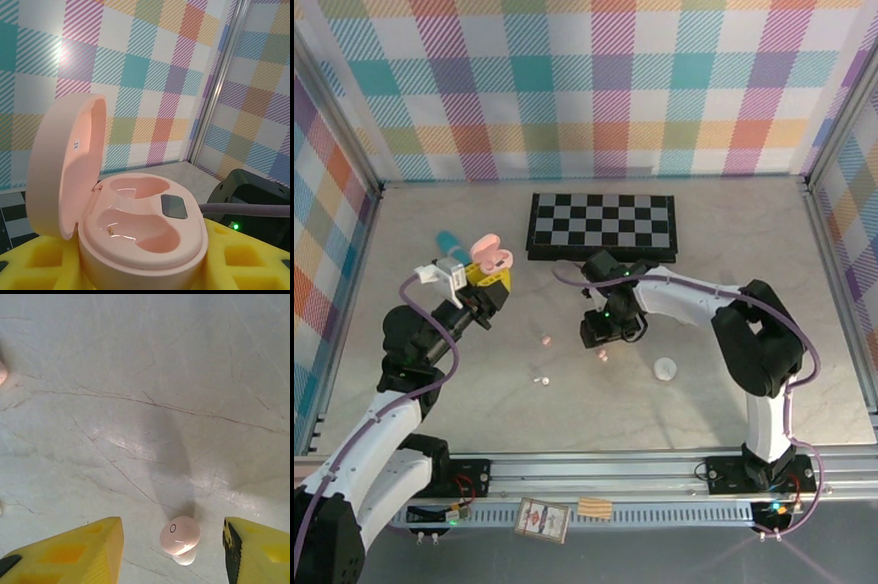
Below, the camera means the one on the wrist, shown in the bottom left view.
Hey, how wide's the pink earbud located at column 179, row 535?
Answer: 0.7 inches.
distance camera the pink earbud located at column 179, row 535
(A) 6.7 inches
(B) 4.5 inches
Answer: (B) 4.5 inches
